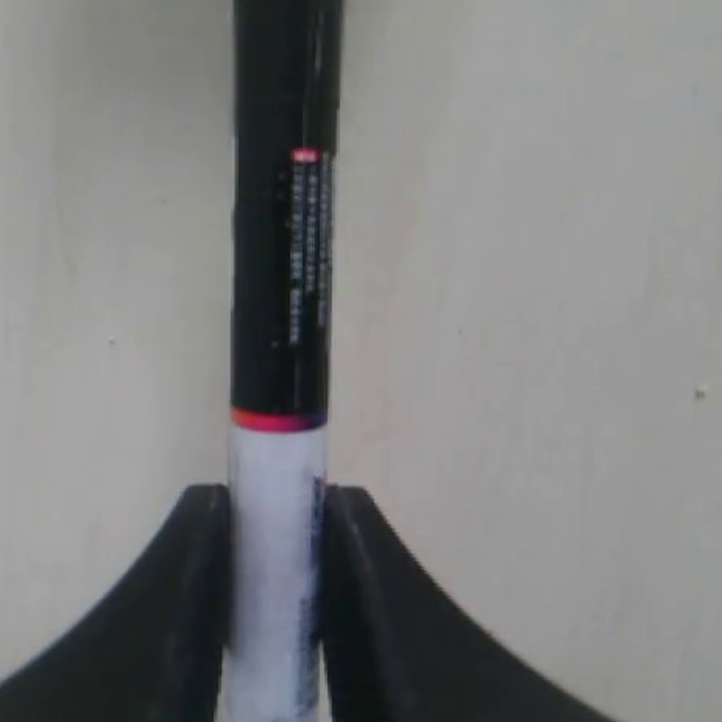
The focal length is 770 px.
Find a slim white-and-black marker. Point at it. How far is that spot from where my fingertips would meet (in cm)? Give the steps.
Where the fingertips would meet: at (285, 544), depth ≈ 12.0 cm
Slim white-and-black marker: at (286, 38), depth ≈ 9.5 cm
Ahead = object depth - fingertip depth = 9.5 - 12.0 = -2.5 cm
Right of the fingertips ≈ 0.0 cm
Down from the fingertips ≈ -6.9 cm
Total distance = √(ahead² + right² + down²) = √((-2.5)² + 0.0² + (-6.9)²) = 7.3 cm
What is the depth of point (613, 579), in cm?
15.6
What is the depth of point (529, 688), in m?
0.07
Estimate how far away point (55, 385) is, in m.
0.18
